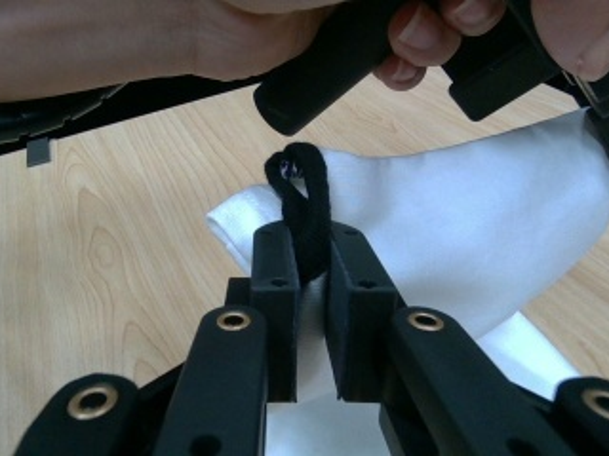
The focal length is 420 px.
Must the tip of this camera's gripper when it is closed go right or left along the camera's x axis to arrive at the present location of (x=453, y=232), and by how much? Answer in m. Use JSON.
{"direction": "right", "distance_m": 0.043}

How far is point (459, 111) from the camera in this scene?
43.0cm

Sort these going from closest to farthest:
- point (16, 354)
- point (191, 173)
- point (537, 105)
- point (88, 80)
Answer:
point (88, 80) → point (16, 354) → point (191, 173) → point (537, 105)

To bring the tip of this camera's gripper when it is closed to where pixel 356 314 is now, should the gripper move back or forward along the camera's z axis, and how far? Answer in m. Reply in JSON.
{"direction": "back", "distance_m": 0.038}

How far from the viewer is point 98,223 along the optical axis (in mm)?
311

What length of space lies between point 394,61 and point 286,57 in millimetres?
41

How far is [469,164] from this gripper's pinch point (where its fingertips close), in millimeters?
65

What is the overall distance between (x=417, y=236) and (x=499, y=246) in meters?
0.03

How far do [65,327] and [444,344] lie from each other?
0.828ft

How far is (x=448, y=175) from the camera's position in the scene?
132 mm

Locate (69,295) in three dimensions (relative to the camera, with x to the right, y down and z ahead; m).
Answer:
(-0.157, 0.045, 0.262)

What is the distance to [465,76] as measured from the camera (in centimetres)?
14.3

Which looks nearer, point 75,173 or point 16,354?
point 16,354

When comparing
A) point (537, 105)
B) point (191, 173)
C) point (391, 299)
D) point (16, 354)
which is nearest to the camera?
point (391, 299)

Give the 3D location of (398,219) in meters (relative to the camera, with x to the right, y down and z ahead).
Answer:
(0.026, -0.002, 0.117)

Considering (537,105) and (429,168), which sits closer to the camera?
(429,168)

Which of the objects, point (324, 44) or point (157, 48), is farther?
point (324, 44)

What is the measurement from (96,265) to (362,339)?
259mm

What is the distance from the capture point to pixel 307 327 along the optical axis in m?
0.09

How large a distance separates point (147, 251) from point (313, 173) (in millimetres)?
222

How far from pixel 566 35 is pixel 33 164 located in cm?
41.4

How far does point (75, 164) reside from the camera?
0.37 metres

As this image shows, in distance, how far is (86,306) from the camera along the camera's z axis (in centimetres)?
25.6

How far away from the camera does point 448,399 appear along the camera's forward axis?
5.3 cm

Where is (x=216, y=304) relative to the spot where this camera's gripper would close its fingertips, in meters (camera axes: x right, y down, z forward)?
(-0.055, 0.043, 0.146)

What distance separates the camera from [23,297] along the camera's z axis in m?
0.26

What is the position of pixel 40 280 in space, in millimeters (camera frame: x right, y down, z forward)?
(-184, 37, 271)
